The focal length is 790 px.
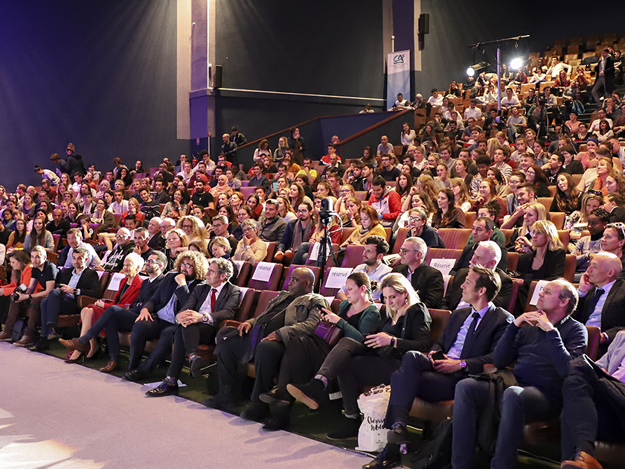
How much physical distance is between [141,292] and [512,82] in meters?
10.9

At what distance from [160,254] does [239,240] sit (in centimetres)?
111

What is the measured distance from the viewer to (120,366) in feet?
21.3

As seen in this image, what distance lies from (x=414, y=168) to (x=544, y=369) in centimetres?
551

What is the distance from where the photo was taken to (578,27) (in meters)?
18.2

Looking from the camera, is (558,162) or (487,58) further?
(487,58)

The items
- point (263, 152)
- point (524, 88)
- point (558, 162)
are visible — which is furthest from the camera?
point (524, 88)

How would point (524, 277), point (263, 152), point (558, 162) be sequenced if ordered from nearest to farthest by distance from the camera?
point (524, 277)
point (558, 162)
point (263, 152)

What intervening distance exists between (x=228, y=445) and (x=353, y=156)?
9.33 metres

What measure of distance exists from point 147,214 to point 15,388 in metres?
5.52

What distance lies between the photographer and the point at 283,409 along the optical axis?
4640mm

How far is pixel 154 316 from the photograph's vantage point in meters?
6.14

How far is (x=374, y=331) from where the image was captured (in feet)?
14.8

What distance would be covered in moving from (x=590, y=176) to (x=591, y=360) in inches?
137

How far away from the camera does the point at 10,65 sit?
1516cm

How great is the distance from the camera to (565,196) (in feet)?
22.1

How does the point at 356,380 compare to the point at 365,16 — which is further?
the point at 365,16

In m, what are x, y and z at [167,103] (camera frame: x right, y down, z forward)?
(-2.89, -2.60, 15.57)

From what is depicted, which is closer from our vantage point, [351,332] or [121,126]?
[351,332]

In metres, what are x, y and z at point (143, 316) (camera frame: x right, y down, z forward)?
(-1.26, 0.61, 5.98)

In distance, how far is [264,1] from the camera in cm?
1581

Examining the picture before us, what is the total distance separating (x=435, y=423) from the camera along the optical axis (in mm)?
4174

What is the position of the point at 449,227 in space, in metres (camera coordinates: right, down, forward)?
(1.17, -0.06, 6.76)
